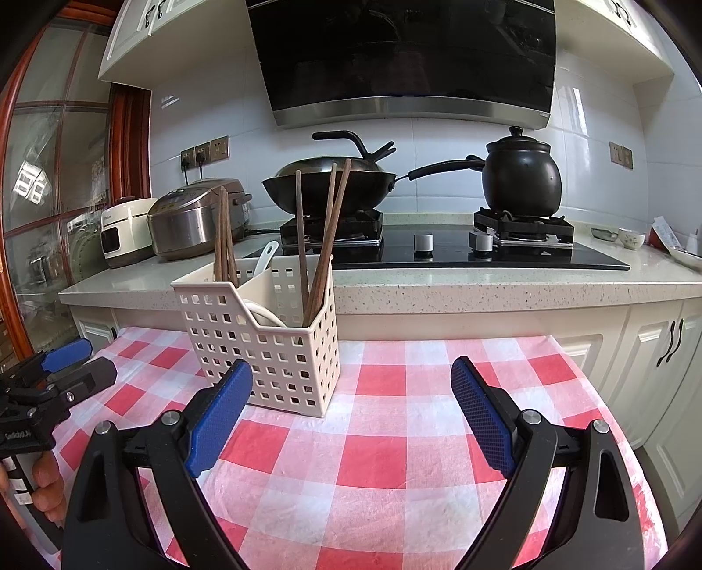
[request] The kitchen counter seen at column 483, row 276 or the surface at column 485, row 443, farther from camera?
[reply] The kitchen counter seen at column 483, row 276 is deeper.
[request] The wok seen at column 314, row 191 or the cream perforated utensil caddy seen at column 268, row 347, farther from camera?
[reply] The wok is deeper.
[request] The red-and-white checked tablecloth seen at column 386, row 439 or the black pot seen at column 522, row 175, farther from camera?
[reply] The black pot is deeper.
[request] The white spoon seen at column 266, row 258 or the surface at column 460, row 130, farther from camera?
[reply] The surface at column 460, row 130 is deeper.
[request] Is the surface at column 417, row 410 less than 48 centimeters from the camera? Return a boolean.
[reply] true
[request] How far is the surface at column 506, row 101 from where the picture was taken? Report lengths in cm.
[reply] Approximately 58.1 centimeters.
